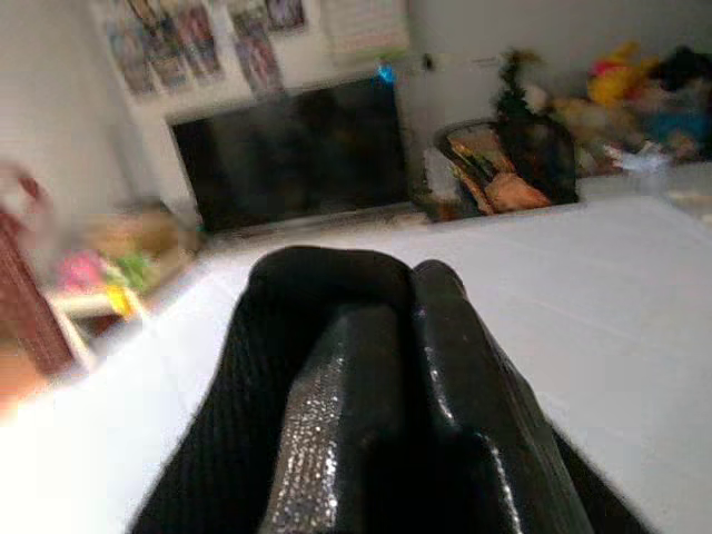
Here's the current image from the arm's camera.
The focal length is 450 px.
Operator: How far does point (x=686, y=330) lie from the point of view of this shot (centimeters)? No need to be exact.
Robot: approximately 40 cm
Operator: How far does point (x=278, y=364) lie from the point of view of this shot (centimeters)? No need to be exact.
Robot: approximately 7 cm
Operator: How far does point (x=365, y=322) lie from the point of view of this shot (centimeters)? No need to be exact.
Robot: approximately 7 cm
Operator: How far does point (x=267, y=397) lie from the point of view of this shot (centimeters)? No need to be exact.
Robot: approximately 7 cm
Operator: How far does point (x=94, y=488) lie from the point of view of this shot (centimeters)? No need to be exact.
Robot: approximately 34 cm
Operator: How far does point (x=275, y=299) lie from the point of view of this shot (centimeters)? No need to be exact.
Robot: approximately 8 cm
